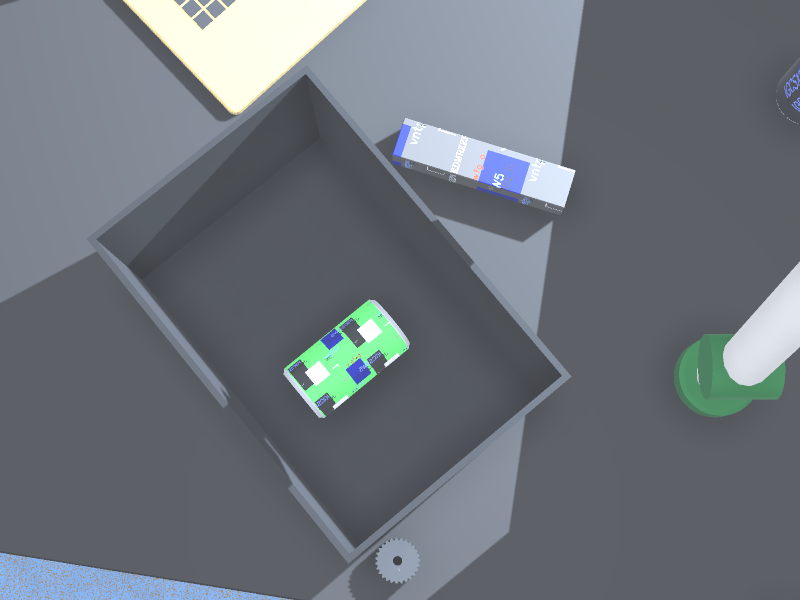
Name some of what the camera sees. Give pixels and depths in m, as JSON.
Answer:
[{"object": "can", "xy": [347, 358], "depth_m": 1.351}]

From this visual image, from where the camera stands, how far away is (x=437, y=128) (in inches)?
55.97

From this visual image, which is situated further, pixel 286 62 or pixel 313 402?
pixel 286 62

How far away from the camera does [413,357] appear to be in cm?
141.7

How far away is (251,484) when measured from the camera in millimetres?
1400

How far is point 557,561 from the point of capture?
138.7 cm

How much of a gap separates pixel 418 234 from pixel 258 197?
20.9cm

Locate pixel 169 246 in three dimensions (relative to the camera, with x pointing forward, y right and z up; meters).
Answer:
(1.400, -0.243, 0.056)

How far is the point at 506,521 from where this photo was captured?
1.39 m

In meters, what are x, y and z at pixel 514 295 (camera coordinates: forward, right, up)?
(1.431, 0.124, 0.005)

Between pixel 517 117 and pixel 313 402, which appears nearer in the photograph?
pixel 313 402

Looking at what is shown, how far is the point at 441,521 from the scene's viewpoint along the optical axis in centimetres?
139.3

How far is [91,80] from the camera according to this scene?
146.9 cm

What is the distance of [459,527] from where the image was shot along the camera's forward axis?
139.2 cm

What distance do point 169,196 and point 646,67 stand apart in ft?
1.83

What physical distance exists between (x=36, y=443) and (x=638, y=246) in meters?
0.68

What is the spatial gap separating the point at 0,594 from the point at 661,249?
1310 mm
